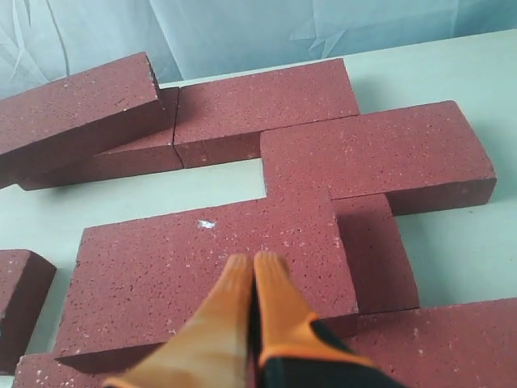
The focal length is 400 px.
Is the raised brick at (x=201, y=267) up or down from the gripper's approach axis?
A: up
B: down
B
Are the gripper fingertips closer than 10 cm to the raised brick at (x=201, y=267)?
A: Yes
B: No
B
